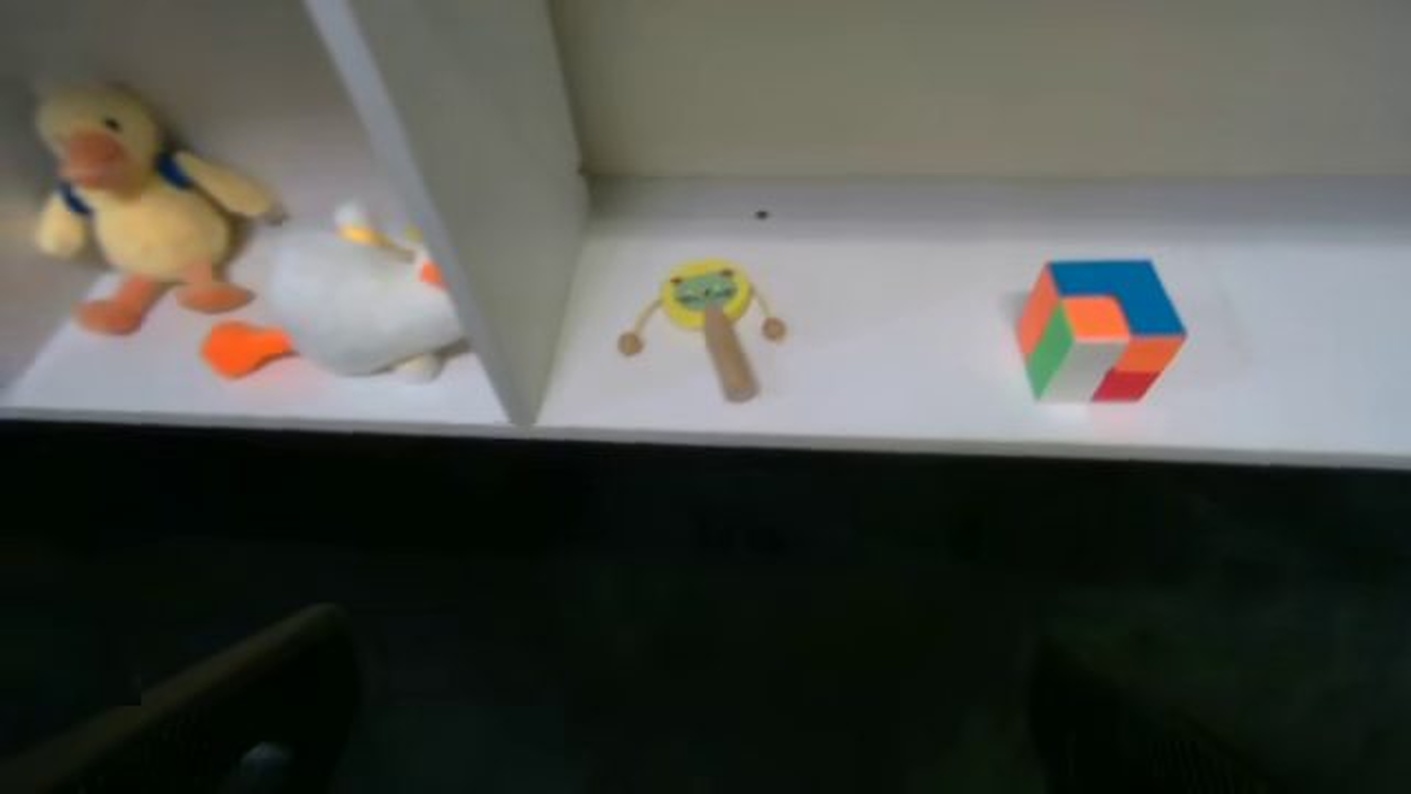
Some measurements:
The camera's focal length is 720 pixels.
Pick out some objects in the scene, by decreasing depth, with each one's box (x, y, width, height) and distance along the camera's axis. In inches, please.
- yellow plush duck: [35, 86, 247, 249], 16.1 in
- yellow wooden rattle drum: [617, 260, 168, 141], 15.9 in
- white plush duck: [201, 203, 262, 179], 13.7 in
- colorful puzzle cube: [1019, 260, 167, 141], 12.7 in

